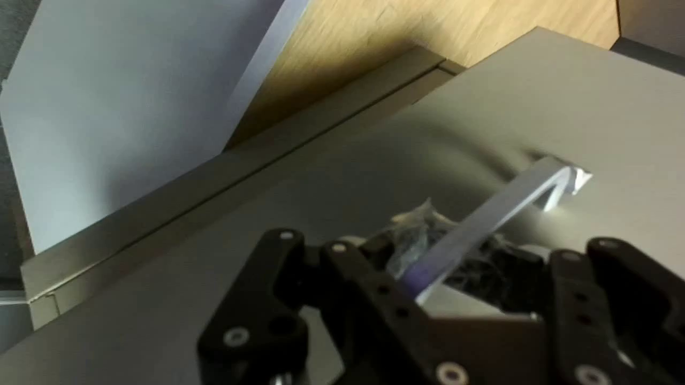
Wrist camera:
- lens-to-point 630,339 distance (inches): 4
- true distance point 400,192 to point 595,296 (inches): 4
- viewer distance to point 595,296 (inches): 4
- point 482,262 distance to camera (inches): 5
- point 294,333 → point 290,187 length (inches): 5
- camera range to point 290,187 (inches): 8
- sensor-to-point 294,333 distance (inches): 3
- depth of point 135,240 (inches): 11
